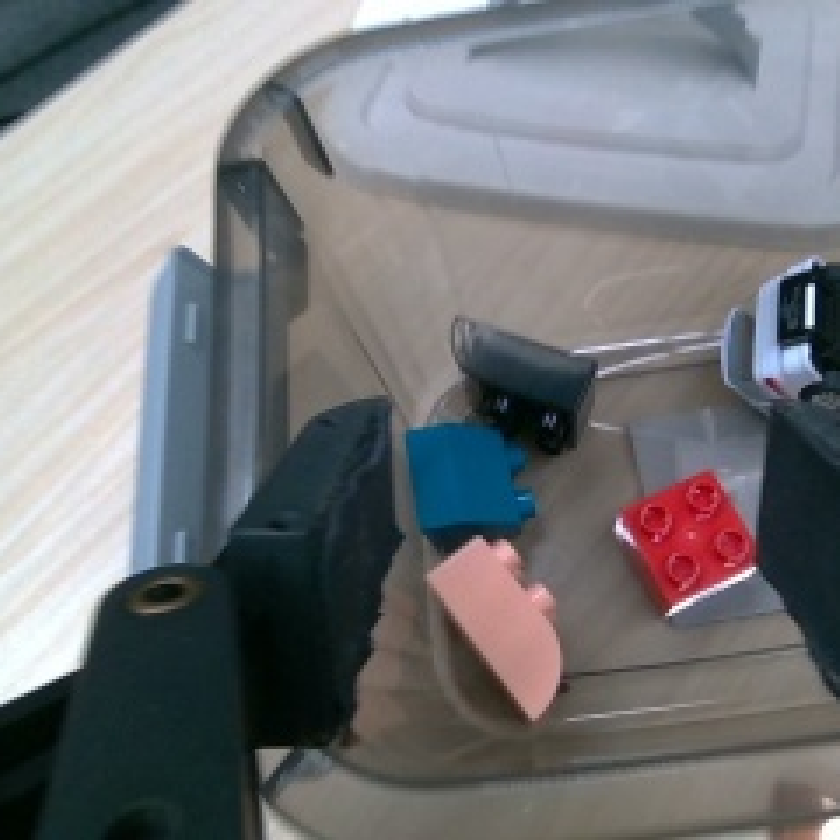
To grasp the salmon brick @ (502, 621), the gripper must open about 0.9 inches.
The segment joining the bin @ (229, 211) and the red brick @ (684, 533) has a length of 5.9 inches.
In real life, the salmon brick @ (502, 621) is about 1.8 inches long.
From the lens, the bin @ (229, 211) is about 6.0 inches away.
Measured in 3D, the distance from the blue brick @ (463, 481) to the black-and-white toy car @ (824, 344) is 4.3 inches.
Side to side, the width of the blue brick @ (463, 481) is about 1.3 inches.
